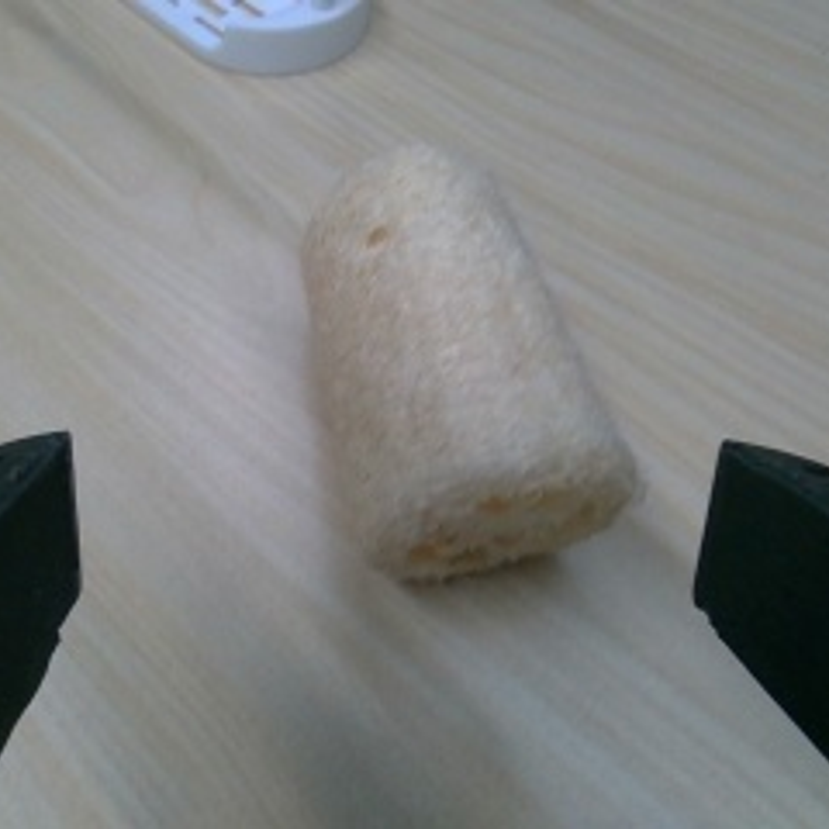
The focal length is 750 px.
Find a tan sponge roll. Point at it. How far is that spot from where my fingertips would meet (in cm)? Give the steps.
Where the fingertips would meet: at (372, 457), depth: about 11.2 cm
Tan sponge roll: at (485, 464), depth: about 11.6 cm
Ahead = object depth - fingertip depth = 11.6 - 11.2 = 0.4 cm
Right of the fingertips: about 1.8 cm
Down from the fingertips: about 0.1 cm
Total distance = sqrt(ahead^2 + right^2 + down^2) = sqrt(0.4^2 + 1.8^2 + 0.1^2) = 1.8 cm
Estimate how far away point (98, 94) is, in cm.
23.8
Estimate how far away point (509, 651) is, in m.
0.149
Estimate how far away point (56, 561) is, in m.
0.084
